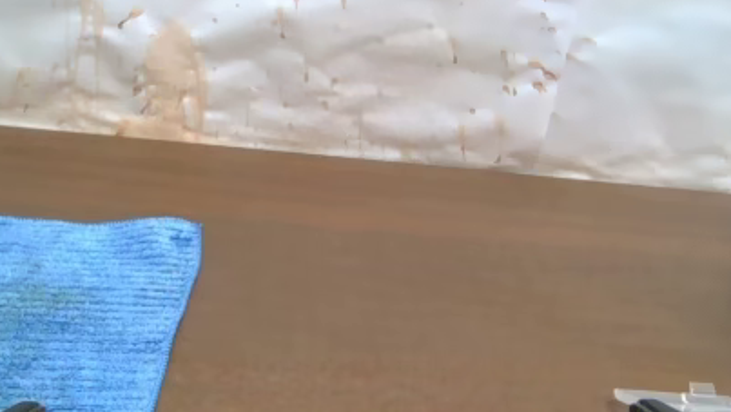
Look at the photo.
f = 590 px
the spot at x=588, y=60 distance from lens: 61.7 centimetres.
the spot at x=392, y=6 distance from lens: 57.4 centimetres.
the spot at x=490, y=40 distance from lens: 59.7 centimetres.
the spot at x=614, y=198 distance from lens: 63.2 centimetres.
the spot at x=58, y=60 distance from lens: 56.4 centimetres.
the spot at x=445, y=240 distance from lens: 50.7 centimetres.
